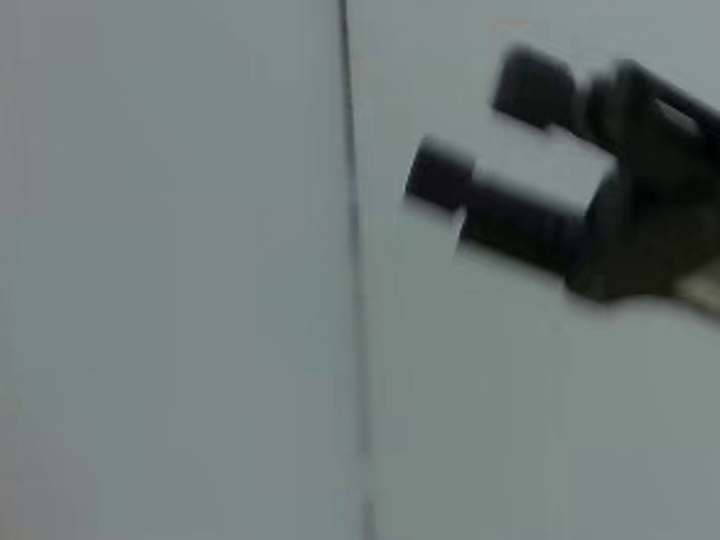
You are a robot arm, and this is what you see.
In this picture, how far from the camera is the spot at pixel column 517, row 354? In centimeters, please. 95.0
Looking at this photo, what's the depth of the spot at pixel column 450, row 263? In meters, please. 0.971
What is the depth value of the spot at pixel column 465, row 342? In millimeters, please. 964
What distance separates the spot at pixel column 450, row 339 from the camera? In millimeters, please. 967
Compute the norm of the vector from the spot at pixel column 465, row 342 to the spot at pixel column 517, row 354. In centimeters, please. 3.5
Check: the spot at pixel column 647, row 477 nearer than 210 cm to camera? yes
